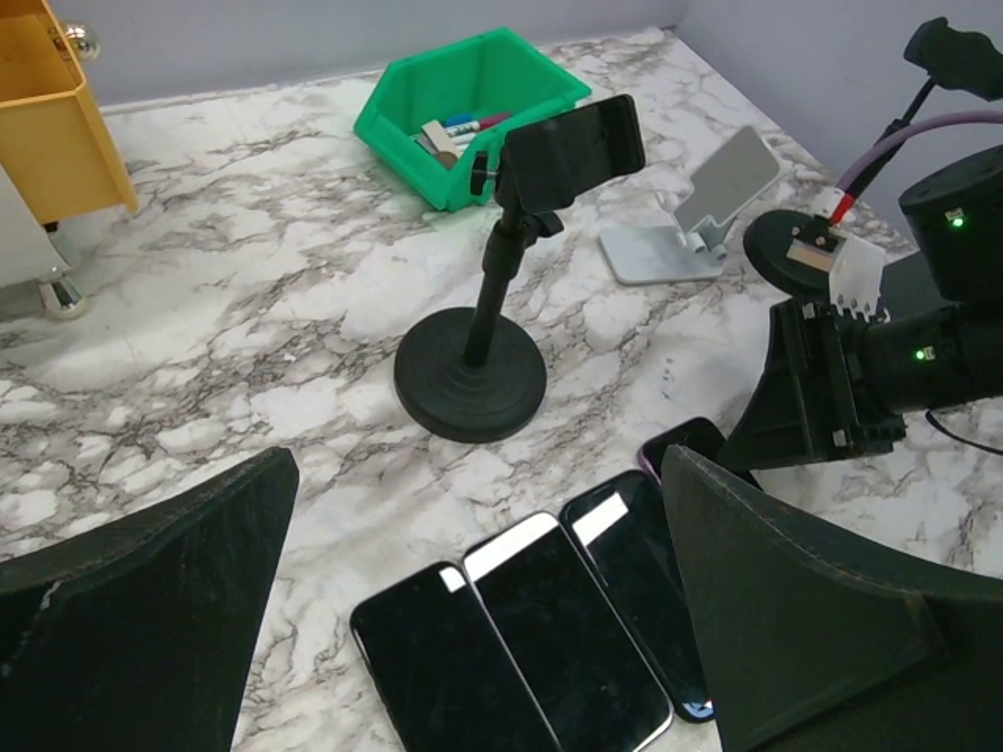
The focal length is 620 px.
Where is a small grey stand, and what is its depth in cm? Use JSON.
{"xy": [684, 251], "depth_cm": 57.5}
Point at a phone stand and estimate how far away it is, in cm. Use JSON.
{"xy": [467, 367], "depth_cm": 44.2}
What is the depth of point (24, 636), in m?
0.065
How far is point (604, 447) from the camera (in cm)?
45.0
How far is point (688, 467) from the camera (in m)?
0.130
